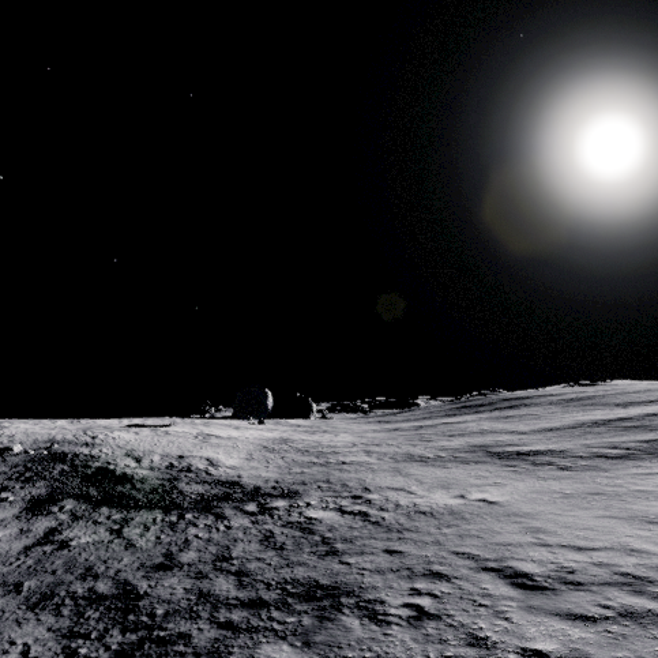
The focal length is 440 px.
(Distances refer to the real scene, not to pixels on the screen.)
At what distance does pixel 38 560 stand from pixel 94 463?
701 inches

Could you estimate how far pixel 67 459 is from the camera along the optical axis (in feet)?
109

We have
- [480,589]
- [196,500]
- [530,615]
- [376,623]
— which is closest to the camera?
[530,615]

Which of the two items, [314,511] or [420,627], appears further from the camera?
[314,511]

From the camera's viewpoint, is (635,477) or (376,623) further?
(635,477)

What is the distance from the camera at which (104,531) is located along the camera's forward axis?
61.6 feet

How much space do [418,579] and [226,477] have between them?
2081 cm

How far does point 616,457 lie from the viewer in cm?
2307

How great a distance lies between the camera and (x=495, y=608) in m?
7.85

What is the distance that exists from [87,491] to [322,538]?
19.0m

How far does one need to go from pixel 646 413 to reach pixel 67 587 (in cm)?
4534

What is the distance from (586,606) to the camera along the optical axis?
7.43 meters

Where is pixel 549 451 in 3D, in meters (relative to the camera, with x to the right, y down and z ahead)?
(13.77, 7.90, 26.73)

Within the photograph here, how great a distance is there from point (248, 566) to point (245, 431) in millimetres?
50912

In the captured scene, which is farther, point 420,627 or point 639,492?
point 639,492

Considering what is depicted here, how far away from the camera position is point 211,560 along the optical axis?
44.5 ft

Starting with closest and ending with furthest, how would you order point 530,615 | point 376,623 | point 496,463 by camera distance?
1. point 530,615
2. point 376,623
3. point 496,463

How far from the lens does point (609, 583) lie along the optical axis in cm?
821

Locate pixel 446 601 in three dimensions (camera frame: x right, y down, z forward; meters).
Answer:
(2.35, 5.55, 8.45)

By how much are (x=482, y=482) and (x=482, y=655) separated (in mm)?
14621

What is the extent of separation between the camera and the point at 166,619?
9768 mm

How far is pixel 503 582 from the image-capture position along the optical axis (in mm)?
8946

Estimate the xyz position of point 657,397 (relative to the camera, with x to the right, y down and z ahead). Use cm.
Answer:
(4329, 952, 5682)
